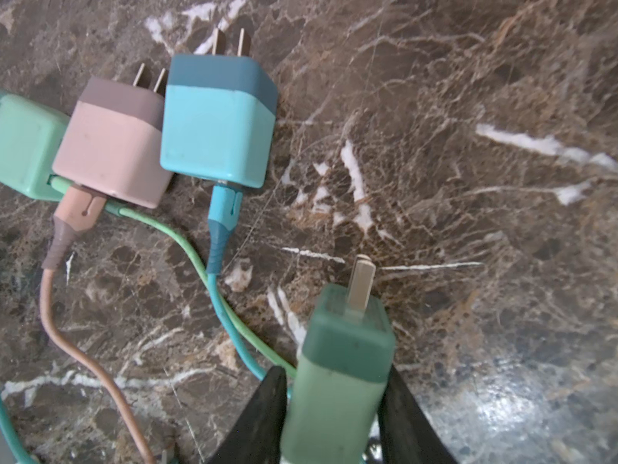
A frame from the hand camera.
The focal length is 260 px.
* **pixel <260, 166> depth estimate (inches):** 4.7
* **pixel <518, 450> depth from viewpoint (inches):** 3.7
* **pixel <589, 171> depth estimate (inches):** 3.5
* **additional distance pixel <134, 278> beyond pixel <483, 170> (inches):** 2.0
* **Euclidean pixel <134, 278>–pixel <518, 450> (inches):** 7.6
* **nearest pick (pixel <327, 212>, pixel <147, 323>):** pixel <327, 212>
